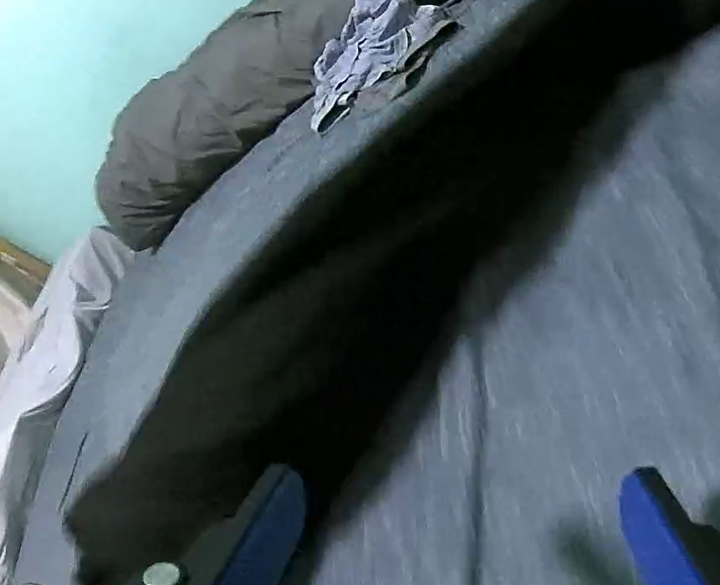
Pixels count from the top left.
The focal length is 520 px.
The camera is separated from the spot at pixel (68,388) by 104.8 cm.
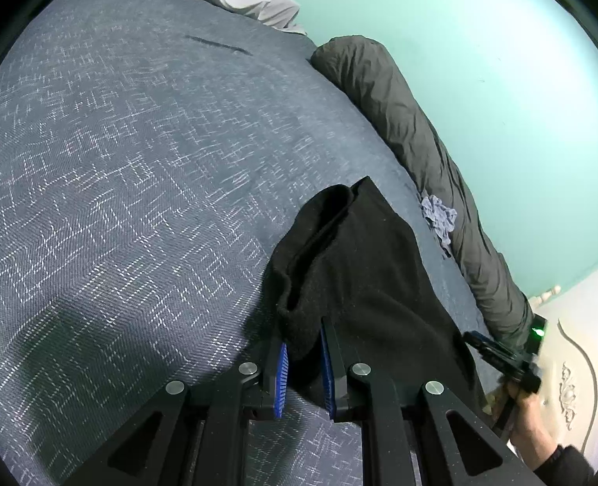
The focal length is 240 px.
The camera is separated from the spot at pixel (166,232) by 10.6 cm.
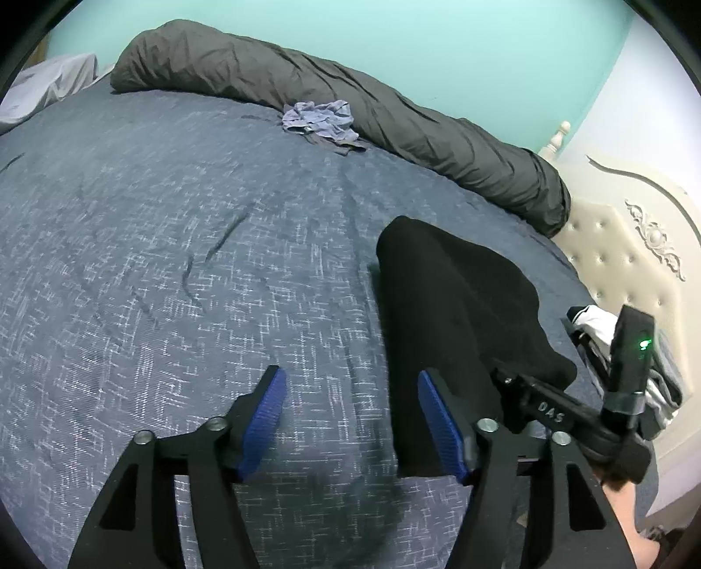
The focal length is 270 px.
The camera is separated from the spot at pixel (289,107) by 55.4 cm.
